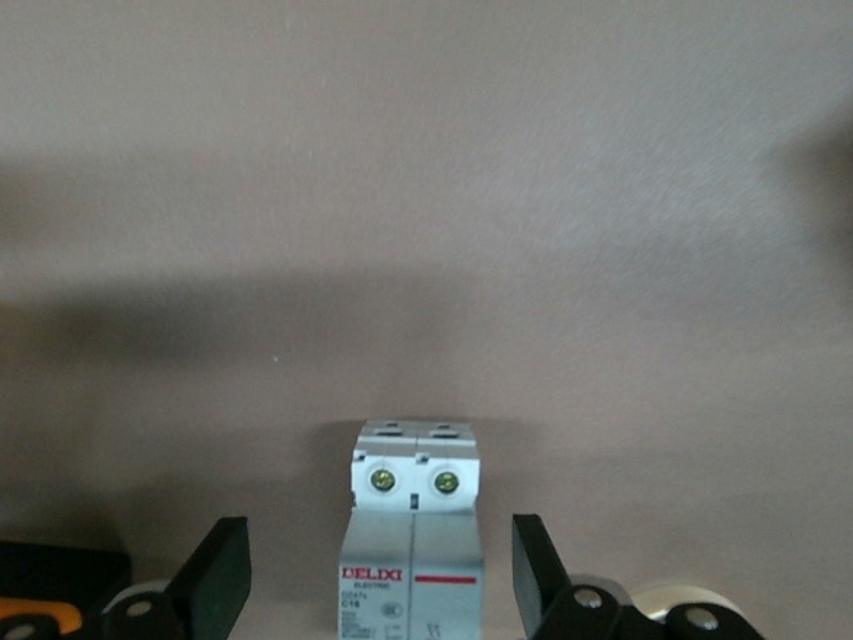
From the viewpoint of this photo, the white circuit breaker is 13.9cm away.
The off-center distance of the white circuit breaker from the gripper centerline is 0.9cm to the right.
